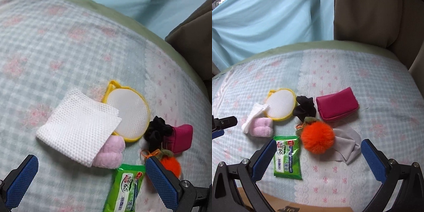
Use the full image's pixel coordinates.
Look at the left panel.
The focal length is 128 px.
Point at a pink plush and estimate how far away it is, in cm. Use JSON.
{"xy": [109, 154], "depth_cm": 17.3}
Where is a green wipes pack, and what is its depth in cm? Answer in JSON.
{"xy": [123, 195], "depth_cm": 19.0}
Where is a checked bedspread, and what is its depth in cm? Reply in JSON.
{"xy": [9, 76], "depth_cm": 17.8}
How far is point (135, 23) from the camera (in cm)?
33.9
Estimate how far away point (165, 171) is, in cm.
8.1
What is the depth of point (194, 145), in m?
0.32
